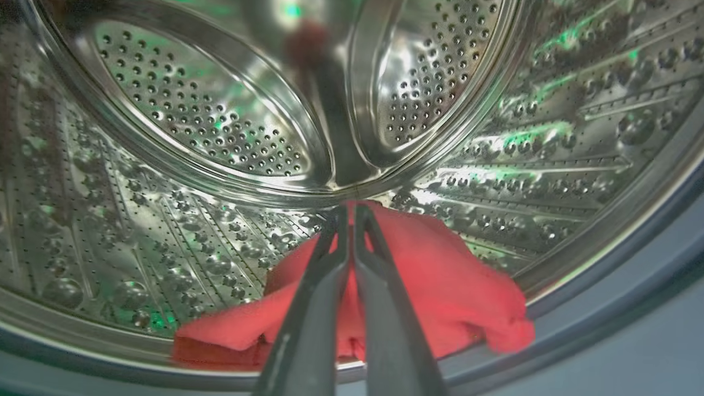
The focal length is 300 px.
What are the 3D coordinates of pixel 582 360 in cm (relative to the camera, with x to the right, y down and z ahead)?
(11.0, 7.7, 13.9)

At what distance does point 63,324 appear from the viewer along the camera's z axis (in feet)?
0.475

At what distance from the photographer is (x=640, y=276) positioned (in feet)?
0.439

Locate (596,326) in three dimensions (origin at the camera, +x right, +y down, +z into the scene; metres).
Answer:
(0.118, 0.062, 0.141)

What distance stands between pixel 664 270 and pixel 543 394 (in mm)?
80

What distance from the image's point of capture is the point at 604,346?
5.30 inches

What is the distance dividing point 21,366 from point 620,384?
0.845 feet

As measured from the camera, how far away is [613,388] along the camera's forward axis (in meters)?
0.125

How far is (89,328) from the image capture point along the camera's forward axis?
0.153 meters

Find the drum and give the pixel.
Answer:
(211, 106)

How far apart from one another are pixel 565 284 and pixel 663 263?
0.143ft

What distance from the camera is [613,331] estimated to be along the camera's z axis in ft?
0.441

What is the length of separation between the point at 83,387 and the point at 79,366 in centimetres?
1.0

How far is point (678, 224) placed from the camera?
12.8 centimetres

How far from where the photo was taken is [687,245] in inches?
4.78
